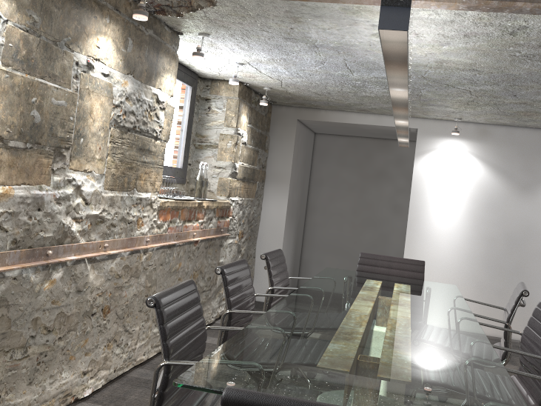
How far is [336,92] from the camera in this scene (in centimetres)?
581

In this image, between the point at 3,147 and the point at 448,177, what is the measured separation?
5.10 m

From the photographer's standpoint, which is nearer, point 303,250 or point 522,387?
point 522,387

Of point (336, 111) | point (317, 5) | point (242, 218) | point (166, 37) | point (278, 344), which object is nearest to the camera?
point (278, 344)

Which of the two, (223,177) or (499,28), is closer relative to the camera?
(499,28)

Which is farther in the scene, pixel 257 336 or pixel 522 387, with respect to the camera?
pixel 522 387

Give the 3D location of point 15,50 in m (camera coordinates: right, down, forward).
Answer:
(-1.00, -0.60, 2.57)

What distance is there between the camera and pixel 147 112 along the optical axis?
3.85 m

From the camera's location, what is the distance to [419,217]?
6840 millimetres

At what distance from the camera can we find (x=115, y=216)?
363 cm

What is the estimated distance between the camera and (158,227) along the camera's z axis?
426 centimetres

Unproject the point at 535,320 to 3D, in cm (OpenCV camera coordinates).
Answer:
(126, 56, 312)

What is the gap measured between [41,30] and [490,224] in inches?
204

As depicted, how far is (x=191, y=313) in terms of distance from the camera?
94.7 inches

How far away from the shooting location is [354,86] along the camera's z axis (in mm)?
5413

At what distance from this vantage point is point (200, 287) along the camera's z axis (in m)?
5.32

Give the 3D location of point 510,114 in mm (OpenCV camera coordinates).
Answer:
(2191, -808, 5927)

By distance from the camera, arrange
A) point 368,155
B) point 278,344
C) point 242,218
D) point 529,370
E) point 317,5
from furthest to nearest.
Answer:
point 368,155, point 242,218, point 317,5, point 529,370, point 278,344

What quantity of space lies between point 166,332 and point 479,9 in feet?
5.91

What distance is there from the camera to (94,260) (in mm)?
3488

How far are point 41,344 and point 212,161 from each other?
3.06 m

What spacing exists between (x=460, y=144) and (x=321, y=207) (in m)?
2.23

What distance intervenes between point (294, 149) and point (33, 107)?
4.59m
